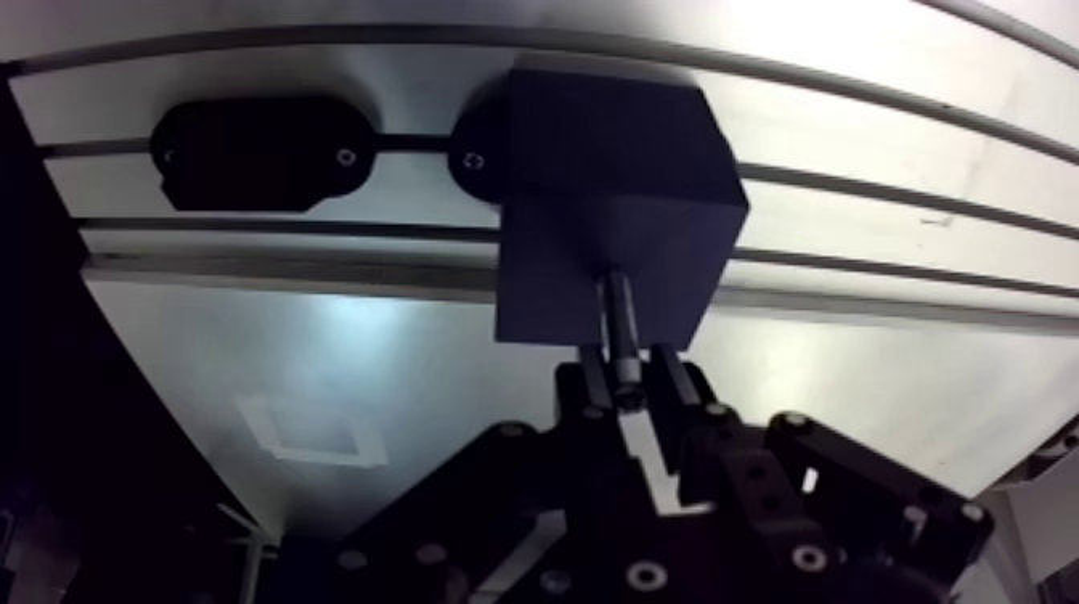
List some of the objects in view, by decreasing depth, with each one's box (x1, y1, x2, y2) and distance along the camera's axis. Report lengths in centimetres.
black plastic bracket: [149, 96, 376, 212]; 22.6 cm
dark blue box: [496, 71, 748, 349]; 17.9 cm

